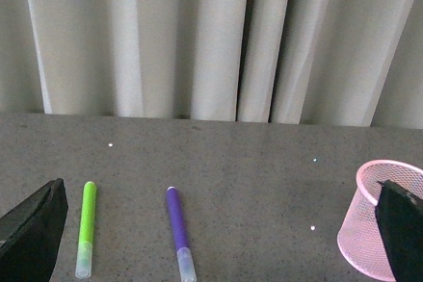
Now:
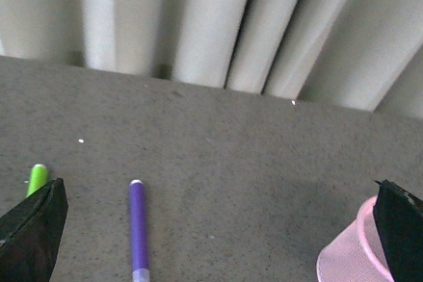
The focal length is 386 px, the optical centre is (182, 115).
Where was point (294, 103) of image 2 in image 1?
[297, 126]
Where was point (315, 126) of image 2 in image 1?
[319, 141]
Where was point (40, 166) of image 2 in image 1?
[89, 184]
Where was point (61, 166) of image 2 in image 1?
[107, 185]
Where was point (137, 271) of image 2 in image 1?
[180, 250]
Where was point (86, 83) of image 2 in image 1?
[120, 126]
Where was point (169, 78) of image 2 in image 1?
[188, 118]
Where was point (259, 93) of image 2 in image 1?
[266, 122]
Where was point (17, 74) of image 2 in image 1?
[63, 125]
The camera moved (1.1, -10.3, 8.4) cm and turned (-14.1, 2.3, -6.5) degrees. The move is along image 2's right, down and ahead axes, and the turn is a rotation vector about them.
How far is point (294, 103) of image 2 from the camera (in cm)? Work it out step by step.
Same point in image 1: (297, 126)
Lens distortion: small
Corrected for the turn = (297, 126) rotated by (14.1, -2.3, 6.5) degrees = (286, 43)
Disparity in y = 43 - 103 = -60 px
Pixels from centre = 43 - 115 = -72 px
Depth = (focal length * move down - pixels from centre * move ahead) / disparity = (386 * (-10.3) - (-72) * 8.4) / (-60) = (-3975.8 - (-604.8)) / (-60) = -3371 / (-60) = 56.2 cm
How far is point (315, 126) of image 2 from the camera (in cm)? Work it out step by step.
Same point in image 1: (319, 141)
Lens distortion: small
Corrected for the turn = (319, 141) rotated by (14.1, -2.3, 6.5) degrees = (304, 60)
Disparity in y = 60 - 126 = -66 px
Pixels from centre = 60 - 115 = -55 px
Depth = (focal length * move down - pixels from centre * move ahead) / disparity = (386 * (-10.3) - (-55) * 8.4) / (-66) = (-3975.8 - (-462)) / (-66) = -3513.8 / (-66) = 53.2 cm
